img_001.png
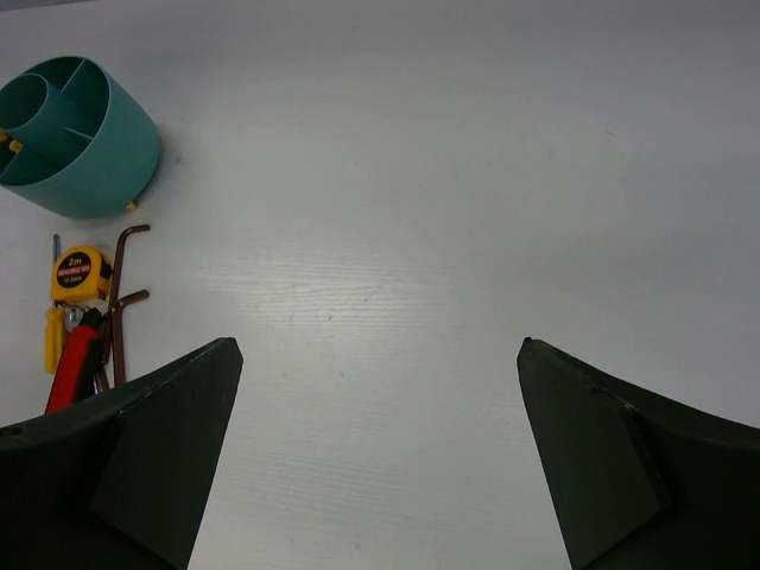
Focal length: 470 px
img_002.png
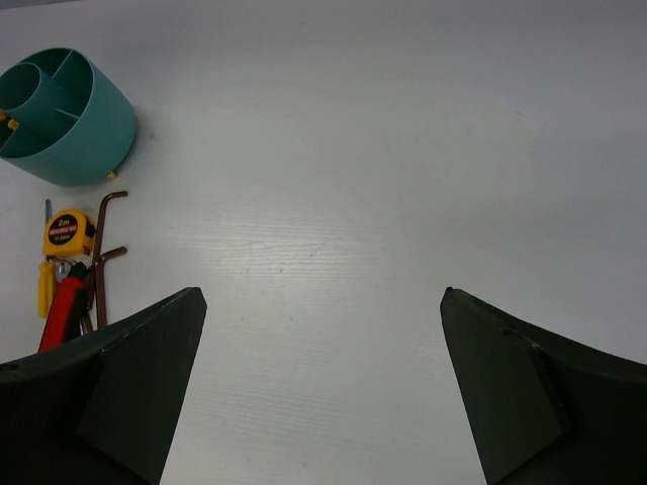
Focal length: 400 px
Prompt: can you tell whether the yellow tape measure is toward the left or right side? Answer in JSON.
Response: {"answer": "left"}

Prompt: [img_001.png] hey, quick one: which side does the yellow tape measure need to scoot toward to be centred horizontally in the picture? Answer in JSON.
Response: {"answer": "right"}

